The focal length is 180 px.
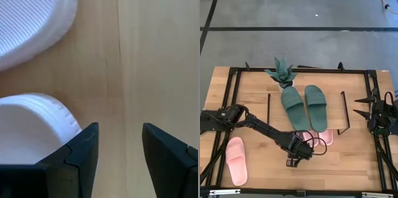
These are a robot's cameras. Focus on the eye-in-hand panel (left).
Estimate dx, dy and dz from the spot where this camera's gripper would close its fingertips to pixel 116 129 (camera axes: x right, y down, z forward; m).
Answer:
(-0.001, 0.002, 0.019)

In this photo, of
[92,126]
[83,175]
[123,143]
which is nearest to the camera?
[83,175]

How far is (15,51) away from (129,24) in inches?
2.93

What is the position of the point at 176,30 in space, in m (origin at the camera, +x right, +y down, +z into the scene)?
(0.051, -0.045, 0.114)

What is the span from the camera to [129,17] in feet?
0.38

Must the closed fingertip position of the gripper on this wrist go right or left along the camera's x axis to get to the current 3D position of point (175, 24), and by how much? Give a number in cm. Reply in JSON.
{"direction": "right", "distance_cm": 3.5}

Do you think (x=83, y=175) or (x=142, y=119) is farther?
(x=142, y=119)

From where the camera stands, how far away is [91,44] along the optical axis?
11.9 cm

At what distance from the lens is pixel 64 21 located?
0.362 feet

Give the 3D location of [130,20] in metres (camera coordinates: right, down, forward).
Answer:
(0.021, -0.051, 0.115)

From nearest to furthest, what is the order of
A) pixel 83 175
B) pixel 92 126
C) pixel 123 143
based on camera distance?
pixel 83 175 → pixel 92 126 → pixel 123 143

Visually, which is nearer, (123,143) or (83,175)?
(83,175)

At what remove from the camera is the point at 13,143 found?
0.13 meters

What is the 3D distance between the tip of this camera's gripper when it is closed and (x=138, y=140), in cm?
2.6

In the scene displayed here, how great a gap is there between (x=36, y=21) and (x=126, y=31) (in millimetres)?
56

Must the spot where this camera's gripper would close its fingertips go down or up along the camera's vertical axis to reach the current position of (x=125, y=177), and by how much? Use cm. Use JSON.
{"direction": "down", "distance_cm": 4.0}

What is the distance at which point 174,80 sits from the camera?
11.9cm

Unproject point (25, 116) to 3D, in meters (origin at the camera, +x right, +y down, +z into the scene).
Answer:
(-0.047, 0.012, 0.116)

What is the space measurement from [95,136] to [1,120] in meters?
0.07

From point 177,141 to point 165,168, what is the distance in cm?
1.4

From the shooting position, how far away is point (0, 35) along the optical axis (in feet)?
0.36

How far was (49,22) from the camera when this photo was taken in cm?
10.7

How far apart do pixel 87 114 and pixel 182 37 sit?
8.2 cm

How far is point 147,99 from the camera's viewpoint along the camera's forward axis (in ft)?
0.40

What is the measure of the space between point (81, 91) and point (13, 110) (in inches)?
1.76

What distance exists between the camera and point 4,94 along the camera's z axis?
0.13 m
